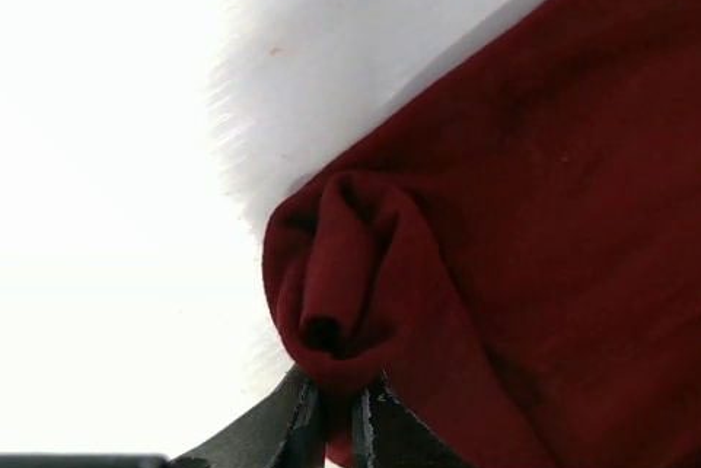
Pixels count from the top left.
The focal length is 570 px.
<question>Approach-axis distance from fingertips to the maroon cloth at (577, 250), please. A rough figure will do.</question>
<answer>3 centimeters</answer>
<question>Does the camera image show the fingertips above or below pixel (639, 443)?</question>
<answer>above</answer>
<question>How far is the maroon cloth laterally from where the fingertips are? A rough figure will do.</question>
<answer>right by 6 centimeters</answer>
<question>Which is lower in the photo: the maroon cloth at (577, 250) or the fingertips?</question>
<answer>the fingertips</answer>
